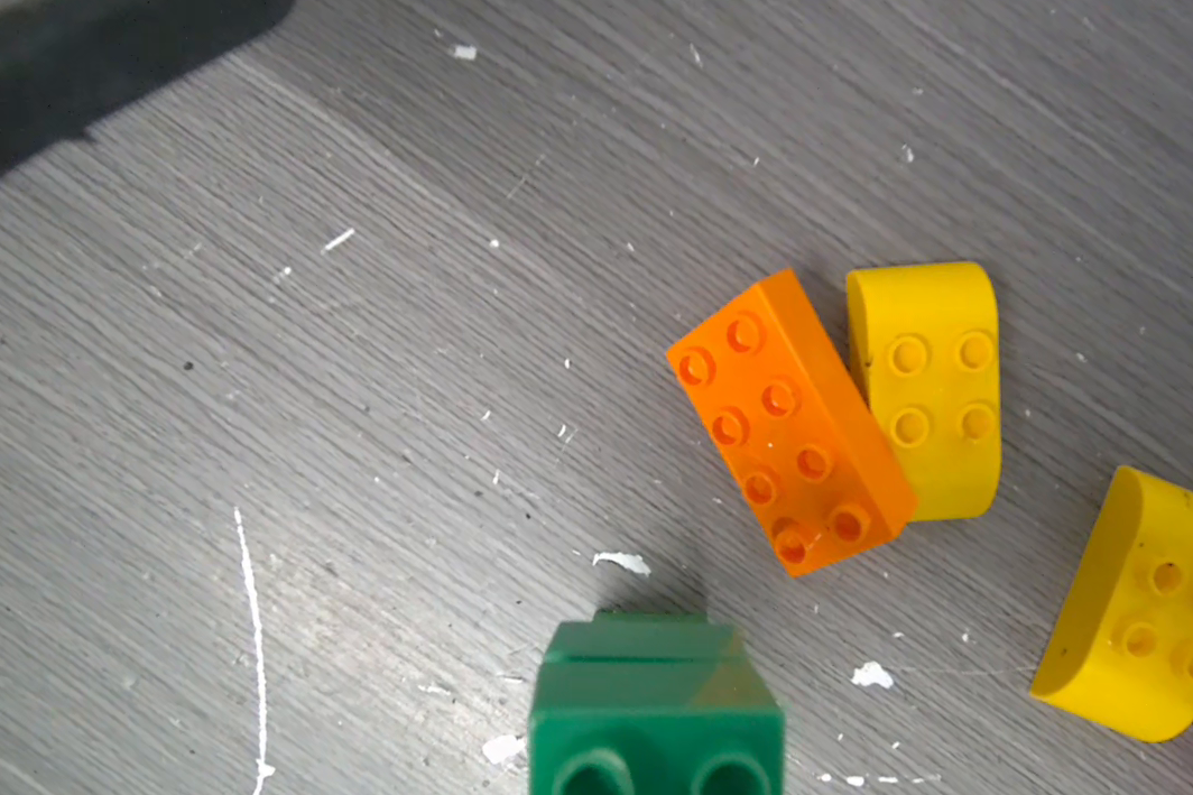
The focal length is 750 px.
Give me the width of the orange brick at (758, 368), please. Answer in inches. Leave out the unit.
1.4
